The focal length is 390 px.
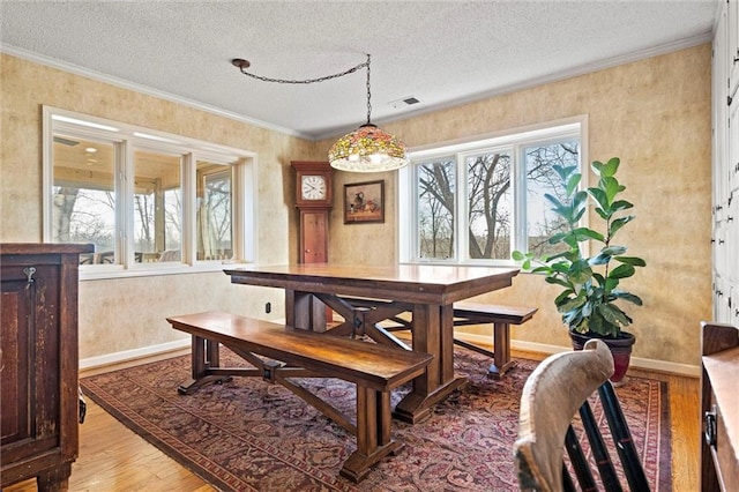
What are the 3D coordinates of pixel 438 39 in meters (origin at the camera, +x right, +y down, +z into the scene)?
(0.49, -1.48, 2.76)

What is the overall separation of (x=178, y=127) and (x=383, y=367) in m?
3.36

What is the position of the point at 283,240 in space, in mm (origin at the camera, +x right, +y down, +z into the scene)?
(-1091, -66, 4883)

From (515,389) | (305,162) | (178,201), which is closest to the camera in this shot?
(515,389)

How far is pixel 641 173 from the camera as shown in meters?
3.04

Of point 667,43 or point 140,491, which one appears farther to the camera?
point 667,43

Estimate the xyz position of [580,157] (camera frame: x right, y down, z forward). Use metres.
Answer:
(1.83, -0.77, 3.35)

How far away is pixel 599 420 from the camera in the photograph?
214 cm

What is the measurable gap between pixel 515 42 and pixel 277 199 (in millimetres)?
3122

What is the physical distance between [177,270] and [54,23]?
85.1 inches

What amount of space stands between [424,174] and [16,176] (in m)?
3.69

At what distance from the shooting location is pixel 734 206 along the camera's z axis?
6.04 ft

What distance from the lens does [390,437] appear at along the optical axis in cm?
197

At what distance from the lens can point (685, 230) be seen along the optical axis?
288 centimetres

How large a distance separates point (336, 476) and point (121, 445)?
3.82 ft

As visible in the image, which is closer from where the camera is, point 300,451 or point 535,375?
point 535,375

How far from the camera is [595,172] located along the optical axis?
10.3 ft

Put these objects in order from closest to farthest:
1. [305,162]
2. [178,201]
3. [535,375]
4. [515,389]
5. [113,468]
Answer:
[535,375] < [113,468] < [515,389] < [178,201] < [305,162]

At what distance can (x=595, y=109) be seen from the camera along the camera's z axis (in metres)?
3.24

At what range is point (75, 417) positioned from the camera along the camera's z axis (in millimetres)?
1430

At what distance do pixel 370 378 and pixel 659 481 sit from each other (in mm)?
1293

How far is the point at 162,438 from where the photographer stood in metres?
2.02

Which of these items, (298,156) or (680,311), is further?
(298,156)
